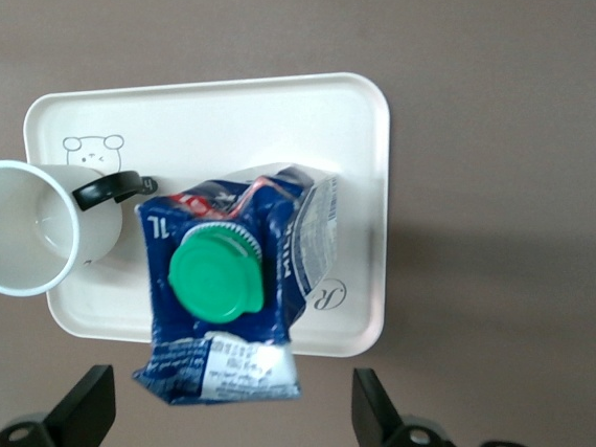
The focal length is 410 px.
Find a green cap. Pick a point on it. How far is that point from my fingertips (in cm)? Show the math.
Where the fingertips would meet: at (237, 378), depth ~ 16.4 cm
Green cap: at (218, 282), depth ~ 13.4 cm
Ahead = object depth - fingertip depth = 13.4 - 16.4 = -3.0 cm
Right of the fingertips ~ -0.4 cm
Down from the fingertips ~ -4.3 cm
Distance = sqrt(ahead**2 + right**2 + down**2) = sqrt((-3.0)**2 + (-0.4)**2 + (-4.3)**2) = 5.3 cm
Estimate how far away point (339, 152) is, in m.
0.308
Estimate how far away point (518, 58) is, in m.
0.273
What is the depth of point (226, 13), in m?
0.308
